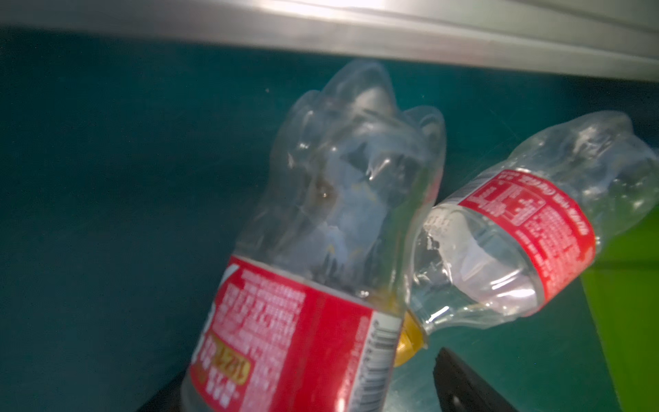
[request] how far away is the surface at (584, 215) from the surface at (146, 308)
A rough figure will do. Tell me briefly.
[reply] Roughly 18 cm.
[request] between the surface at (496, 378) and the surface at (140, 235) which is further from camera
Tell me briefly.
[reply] The surface at (496, 378) is further away.
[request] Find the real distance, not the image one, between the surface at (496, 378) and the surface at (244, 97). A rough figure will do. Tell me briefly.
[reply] ~21 cm
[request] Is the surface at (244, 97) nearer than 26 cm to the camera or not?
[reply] yes
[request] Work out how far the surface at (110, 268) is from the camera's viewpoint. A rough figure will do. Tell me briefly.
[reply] Depth: 9 cm.
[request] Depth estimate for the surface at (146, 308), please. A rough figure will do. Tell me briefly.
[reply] I'd estimate 9 cm.
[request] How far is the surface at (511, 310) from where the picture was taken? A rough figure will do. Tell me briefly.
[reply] 9 cm, roughly.
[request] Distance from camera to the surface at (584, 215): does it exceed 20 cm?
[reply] no
